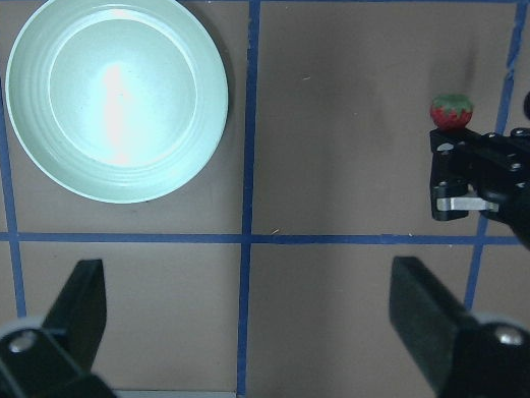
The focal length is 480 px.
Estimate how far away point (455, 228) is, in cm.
48.4
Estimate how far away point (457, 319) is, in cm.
10.8
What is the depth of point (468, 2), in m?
0.422
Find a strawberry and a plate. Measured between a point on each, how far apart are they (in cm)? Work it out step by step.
Strawberry: pixel (452, 110), depth: about 40.5 cm
Plate: pixel (117, 81), depth: about 43.9 cm
Difference in the image plane: about 29.3 cm
Depth difference = 43.9 - 40.5 = 3.4 cm
Total distance = sqrt(difference in the image plane^2 + depth difference^2) = sqrt(29.3^2 + 3.4^2) = 29.5 cm
